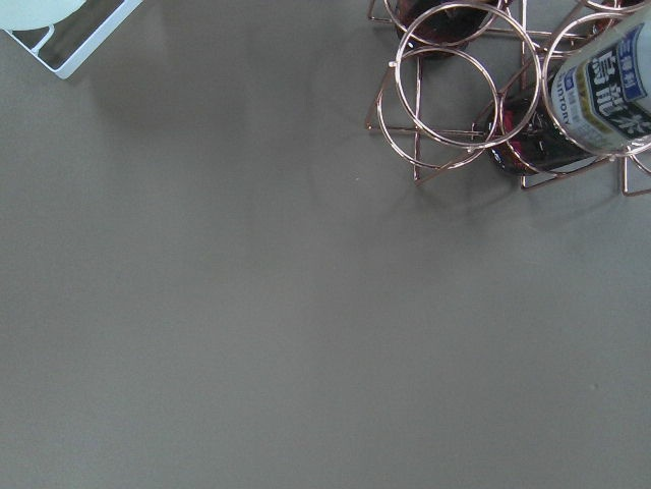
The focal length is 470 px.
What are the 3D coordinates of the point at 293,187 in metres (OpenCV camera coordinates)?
(-0.026, -0.047, 0.378)

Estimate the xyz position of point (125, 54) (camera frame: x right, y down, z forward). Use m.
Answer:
(-0.159, -0.153, 0.374)

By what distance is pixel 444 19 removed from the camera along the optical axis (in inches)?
13.12

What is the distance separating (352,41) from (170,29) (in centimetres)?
14.6

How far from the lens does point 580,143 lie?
0.901ft

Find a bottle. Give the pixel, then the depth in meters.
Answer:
(601, 88), 0.239 meters

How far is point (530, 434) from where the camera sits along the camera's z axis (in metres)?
0.379

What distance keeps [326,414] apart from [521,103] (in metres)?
0.266

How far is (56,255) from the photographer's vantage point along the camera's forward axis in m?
0.364

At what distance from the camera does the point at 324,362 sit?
372 millimetres

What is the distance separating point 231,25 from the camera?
0.381 m

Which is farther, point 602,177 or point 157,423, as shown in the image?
point 602,177

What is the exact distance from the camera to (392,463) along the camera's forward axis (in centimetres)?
37.2

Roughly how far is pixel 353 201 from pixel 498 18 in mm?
199

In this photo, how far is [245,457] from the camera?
36.5 cm

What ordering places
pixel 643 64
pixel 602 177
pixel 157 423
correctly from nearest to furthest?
pixel 643 64 < pixel 157 423 < pixel 602 177

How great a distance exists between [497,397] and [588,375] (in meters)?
0.078

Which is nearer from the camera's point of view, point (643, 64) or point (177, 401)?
point (643, 64)
